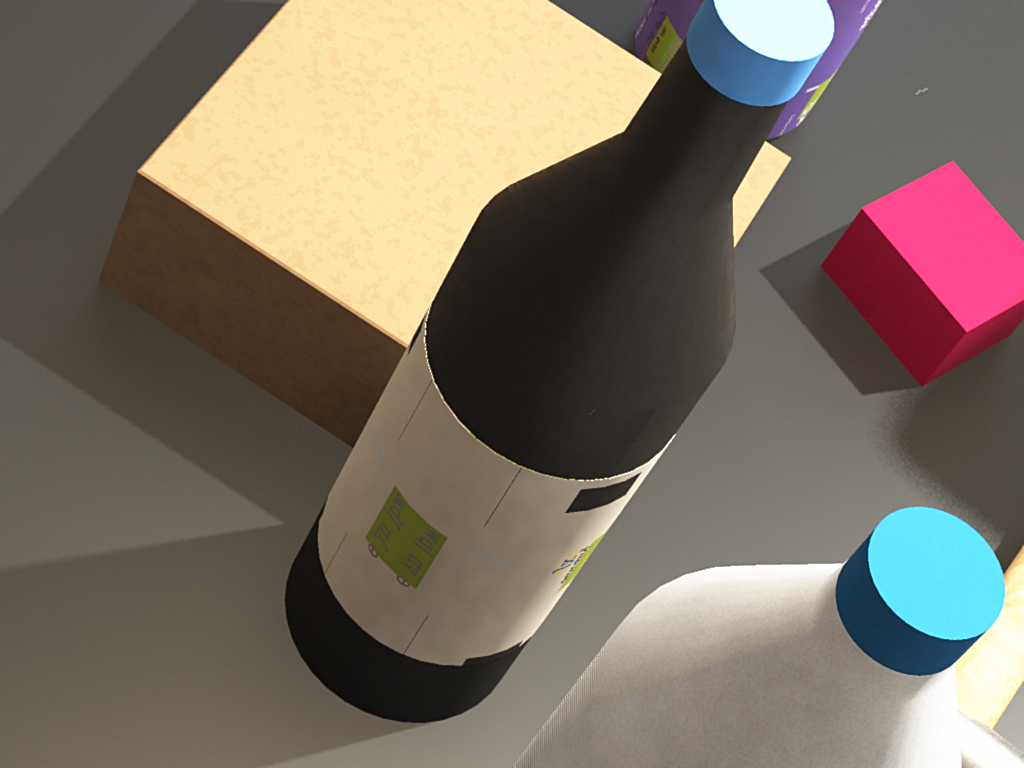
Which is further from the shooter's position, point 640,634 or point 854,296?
point 854,296

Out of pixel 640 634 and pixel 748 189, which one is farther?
pixel 748 189

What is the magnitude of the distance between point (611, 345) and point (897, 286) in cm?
31.1

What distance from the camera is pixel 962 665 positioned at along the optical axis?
0.901m

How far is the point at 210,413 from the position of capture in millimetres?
886

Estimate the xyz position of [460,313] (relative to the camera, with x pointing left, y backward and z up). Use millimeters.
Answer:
(13, -714, 18)

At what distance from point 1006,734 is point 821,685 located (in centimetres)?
38.0

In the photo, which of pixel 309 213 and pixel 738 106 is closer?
pixel 738 106

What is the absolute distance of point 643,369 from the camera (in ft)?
2.286

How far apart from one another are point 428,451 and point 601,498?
4.9 cm

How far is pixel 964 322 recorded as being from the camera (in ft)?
3.164

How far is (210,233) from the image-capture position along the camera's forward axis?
33.65 inches

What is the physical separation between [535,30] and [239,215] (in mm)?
143

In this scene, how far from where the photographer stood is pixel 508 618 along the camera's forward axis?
0.797 meters

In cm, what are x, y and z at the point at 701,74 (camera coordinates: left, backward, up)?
(-4.4, -63.7, 7.2)

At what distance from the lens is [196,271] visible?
2.858 feet

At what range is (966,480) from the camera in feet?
3.196
